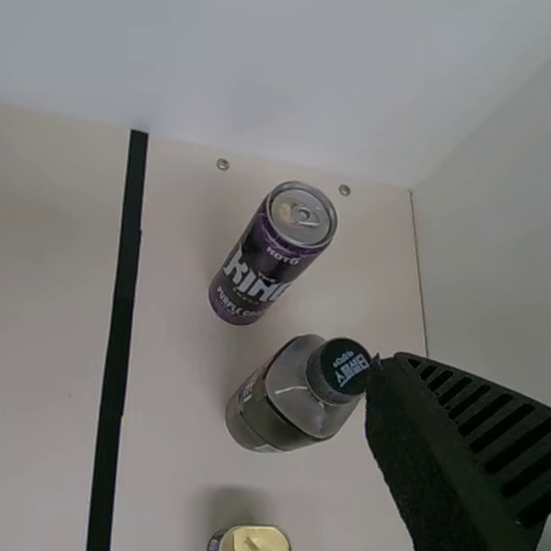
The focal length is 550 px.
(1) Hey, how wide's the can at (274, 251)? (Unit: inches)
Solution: About 2.1 in.
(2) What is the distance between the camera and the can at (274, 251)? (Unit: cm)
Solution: Its depth is about 39.6 cm.
